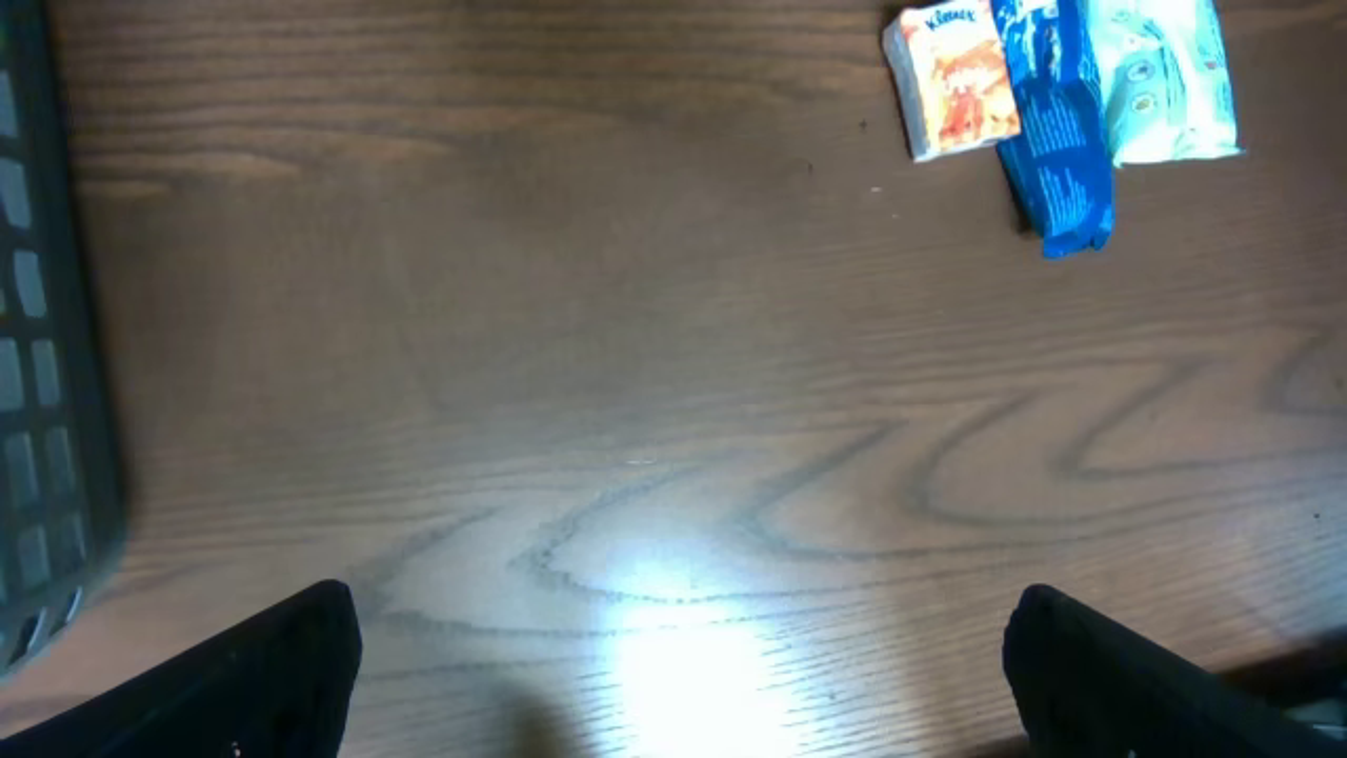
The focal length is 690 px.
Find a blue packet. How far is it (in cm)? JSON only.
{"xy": [1055, 158], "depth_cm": 36.4}
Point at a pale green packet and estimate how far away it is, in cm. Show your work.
Pixel: (1158, 43)
Edges: (1102, 88), (1226, 64)
Size in pixels = √((1226 − 1102)² + (88 − 64)²) = 126 px
Actual size ≈ 7.1 cm
Distance = focal length × actual size ÷ size in pixels = 690 × 7.1 ÷ 126 = 38.9 cm
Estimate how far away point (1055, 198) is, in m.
0.36
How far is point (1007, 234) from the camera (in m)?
0.39
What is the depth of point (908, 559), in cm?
38.7
